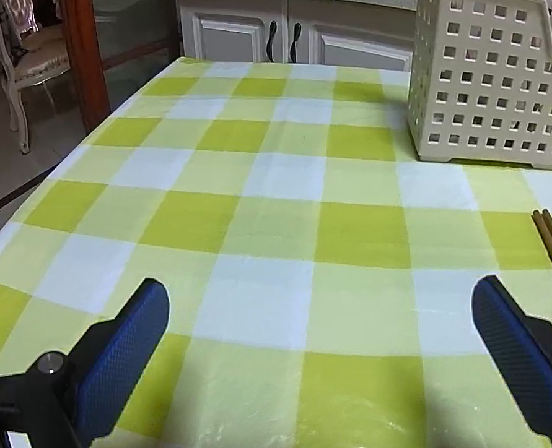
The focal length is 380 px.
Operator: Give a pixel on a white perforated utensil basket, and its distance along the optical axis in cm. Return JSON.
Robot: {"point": [499, 80], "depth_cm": 23.0}
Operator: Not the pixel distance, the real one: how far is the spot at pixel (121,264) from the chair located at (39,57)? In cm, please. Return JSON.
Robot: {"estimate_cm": 206.7}
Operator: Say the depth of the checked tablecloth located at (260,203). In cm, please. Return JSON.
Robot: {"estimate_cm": 26.1}
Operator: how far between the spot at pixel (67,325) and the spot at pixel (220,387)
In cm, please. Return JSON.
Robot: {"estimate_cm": 9.5}
